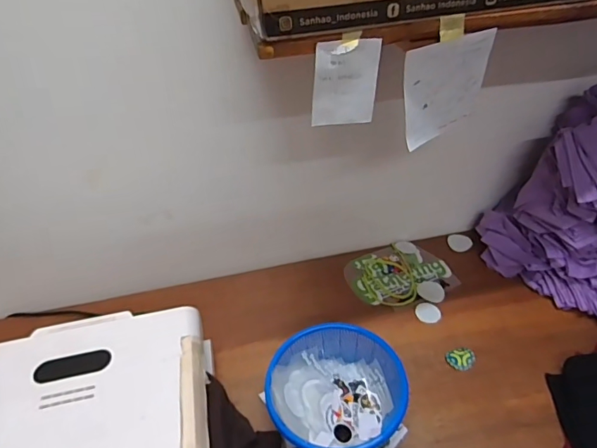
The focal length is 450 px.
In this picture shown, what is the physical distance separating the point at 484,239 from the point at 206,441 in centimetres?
77.8

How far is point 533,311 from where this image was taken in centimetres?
98.4

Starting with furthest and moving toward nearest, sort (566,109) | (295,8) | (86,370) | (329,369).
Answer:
(566,109)
(329,369)
(86,370)
(295,8)

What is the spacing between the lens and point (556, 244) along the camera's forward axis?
3.105 ft

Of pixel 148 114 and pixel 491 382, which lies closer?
pixel 491 382

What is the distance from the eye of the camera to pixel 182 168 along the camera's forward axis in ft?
3.591

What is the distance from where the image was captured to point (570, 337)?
36.23 inches

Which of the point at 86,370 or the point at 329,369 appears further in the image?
the point at 329,369

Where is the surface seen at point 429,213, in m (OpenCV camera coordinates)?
(0.330, -0.028, 1.129)

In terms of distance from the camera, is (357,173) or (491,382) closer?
(491,382)

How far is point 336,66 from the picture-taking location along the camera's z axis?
1.707 ft

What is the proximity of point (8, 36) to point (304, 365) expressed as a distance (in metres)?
0.950

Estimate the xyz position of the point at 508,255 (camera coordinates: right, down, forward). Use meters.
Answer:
(0.493, 0.073, 1.043)

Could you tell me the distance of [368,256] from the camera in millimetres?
1158

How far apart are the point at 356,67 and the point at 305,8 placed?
0.306 ft

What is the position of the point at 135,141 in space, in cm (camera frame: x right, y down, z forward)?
(-39.7, -20.1, 111.1)

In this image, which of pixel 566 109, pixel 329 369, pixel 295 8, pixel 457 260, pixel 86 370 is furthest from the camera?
pixel 457 260

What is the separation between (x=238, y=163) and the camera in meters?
1.076

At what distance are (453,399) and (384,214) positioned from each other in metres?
0.449

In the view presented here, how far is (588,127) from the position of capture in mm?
831

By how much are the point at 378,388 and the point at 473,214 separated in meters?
0.557

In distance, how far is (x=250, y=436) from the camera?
0.805 meters

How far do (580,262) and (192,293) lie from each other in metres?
0.905
